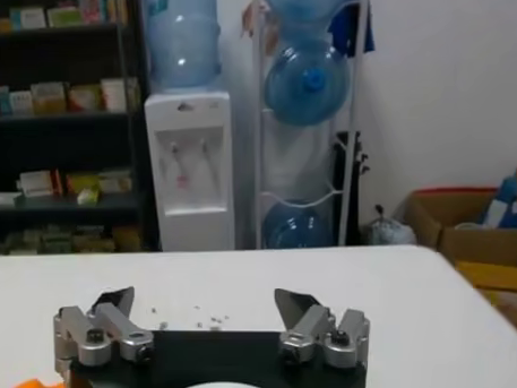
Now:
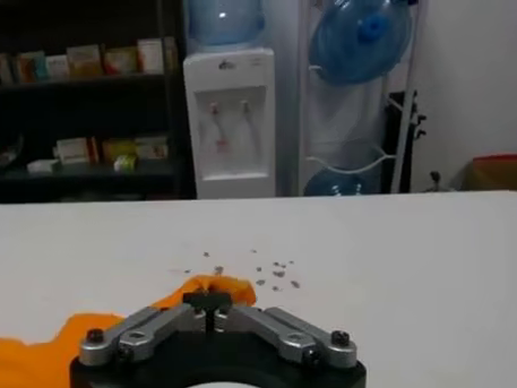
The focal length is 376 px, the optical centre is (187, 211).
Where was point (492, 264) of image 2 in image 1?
[392, 316]
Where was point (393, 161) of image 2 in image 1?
[340, 196]
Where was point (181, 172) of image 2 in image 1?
[144, 206]
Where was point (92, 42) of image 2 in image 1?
[56, 79]
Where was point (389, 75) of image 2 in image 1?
[336, 116]
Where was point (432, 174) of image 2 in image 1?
[377, 207]
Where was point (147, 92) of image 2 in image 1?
[111, 127]
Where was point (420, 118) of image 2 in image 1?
[363, 156]
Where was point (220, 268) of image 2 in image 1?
[164, 324]
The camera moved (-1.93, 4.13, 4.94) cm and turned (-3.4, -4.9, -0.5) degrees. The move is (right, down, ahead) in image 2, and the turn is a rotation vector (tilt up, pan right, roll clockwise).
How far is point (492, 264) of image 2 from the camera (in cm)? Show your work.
Same point in image 1: (392, 316)
Lens distortion: small
Without the rotation = (392, 316) rotated by (3.4, 4.9, 0.5) degrees = (431, 299)
Parallax in x = 431 - 492 = -61 px
Pixels from centre = 431 - 187 = 244 px
Depth = (focal length * move right - pixels from centre * move ahead) / parallax = (376 * (-1.93) - 244 * 4.94) / (-61) = (-725.68 - 1205.36) / (-61) = -1931.04 / (-61) = 31.7 cm
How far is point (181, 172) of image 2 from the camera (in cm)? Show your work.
Same point in image 1: (144, 206)
Lens distortion: small
Without the rotation = (144, 206) rotated by (3.4, 4.9, 0.5) degrees = (176, 183)
Parallax in y = 183 - 172 = 11 px
Pixels from centre = 183 - 211 = -28 px
Depth = (focal length * move down - pixels from centre * move ahead) / parallax = (376 * 4.13 - (-28) * 4.94) / 11 = (1552.88 - (-138.32)) / 11 = 1691.2 / 11 = 153.7 cm
